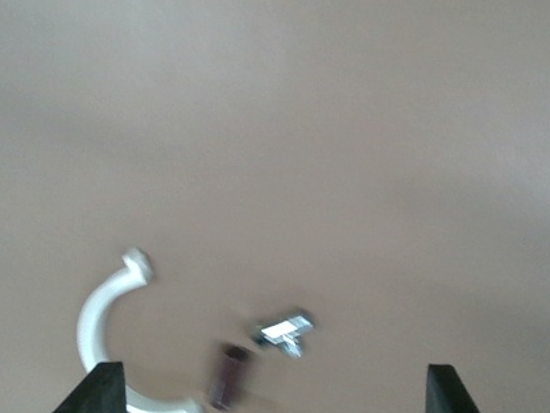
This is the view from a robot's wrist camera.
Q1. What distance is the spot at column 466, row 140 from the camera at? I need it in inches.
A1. 18.6

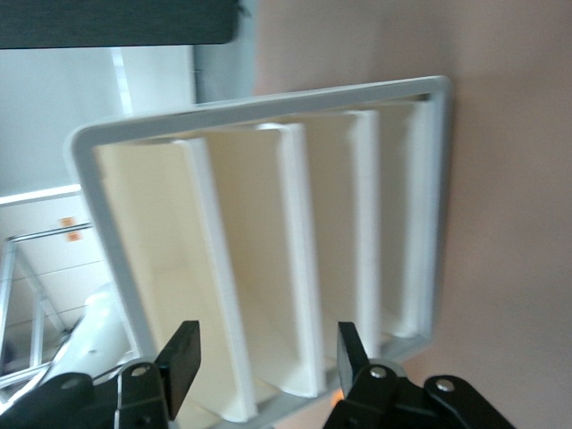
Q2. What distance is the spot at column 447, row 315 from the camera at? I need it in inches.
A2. 14.3

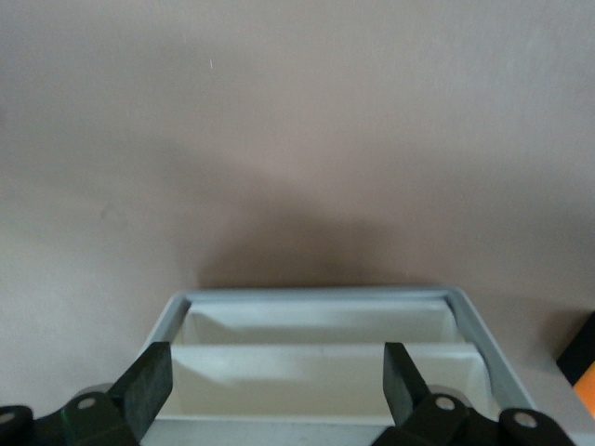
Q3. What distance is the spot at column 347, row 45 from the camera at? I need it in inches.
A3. 10.4

